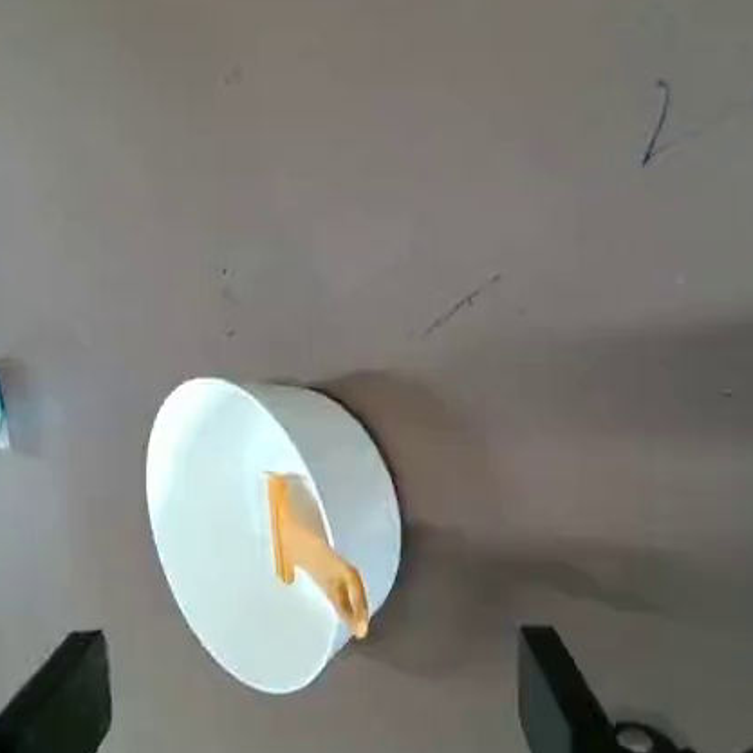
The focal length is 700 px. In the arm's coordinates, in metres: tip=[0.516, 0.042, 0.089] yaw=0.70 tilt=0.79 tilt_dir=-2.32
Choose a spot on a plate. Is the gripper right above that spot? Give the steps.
Plate: pixel (251, 539)
Spot straight below the gripper: (540, 518)
Gap right in the picture ≈ -0.131 m
Gap up in the picture ≈ -0.042 m
Picture right, in the arm's axes = (cos(yaw), sin(yaw)) = (cos(0.70), sin(0.70)) = (0.765, 0.644)
Picture up, in the arm's axes = (-sin(yaw), cos(yaw)) = (-0.644, 0.765)
Move = gap right × picture right + gap up × picture up = -0.131 × (0.765, 0.644) + (-0.042) × (-0.644, 0.765) = (-0.073, -0.116) m
New position = tip + move = (0.516, 0.042) + (-0.073, -0.116) = (0.443, -0.074) m
Length of the move = √((-0.073)² + (-0.116)²) = 0.137 m
Lined up (within 0.02 m)? 0.137 ≥ 0.02, so no
